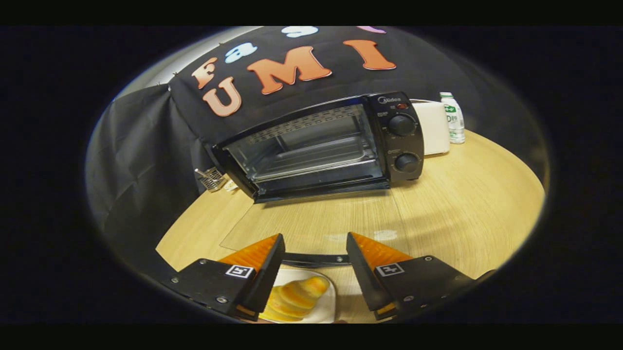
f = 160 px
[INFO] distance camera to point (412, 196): 24 centimetres
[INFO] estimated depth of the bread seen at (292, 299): 13 centimetres
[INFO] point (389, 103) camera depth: 17 centimetres
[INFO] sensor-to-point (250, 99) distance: 72 centimetres
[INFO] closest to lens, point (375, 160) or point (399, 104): point (399, 104)
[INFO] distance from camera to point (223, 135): 91 centimetres
